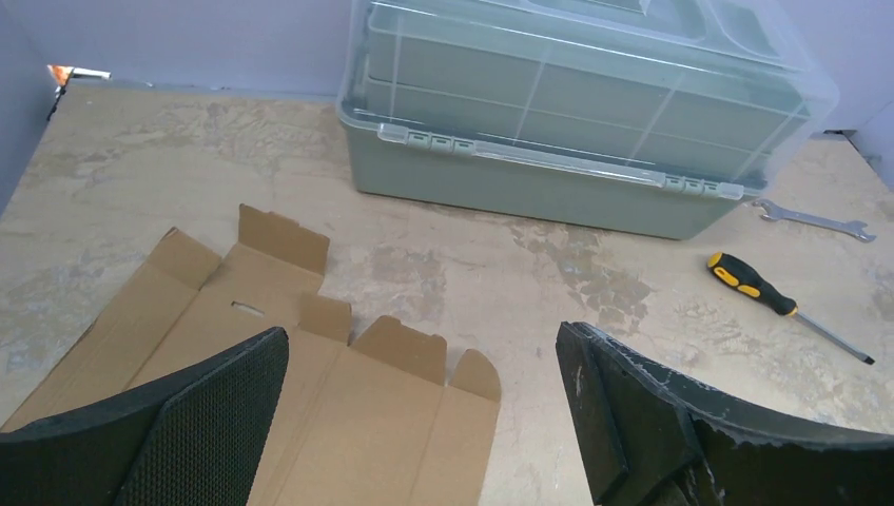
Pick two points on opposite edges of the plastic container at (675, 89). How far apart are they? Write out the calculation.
Actual size ≈ 41.0 cm
Edges: (341, 113), (828, 113)
Size in pixels = 828 − 341 = 487 px
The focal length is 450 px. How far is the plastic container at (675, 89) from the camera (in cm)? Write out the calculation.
Distance from the camera = focal length × actual size ÷ size in pixels = 450 × 41.0 ÷ 487 = 37.9 cm
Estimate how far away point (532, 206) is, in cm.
48.4
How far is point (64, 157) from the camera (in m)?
0.442
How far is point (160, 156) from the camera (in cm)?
46.4
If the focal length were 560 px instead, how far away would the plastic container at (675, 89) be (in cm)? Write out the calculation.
Distance from the camera = focal length × actual size ÷ size in pixels = 560 × 41.0 ÷ 487 = 47.1 cm
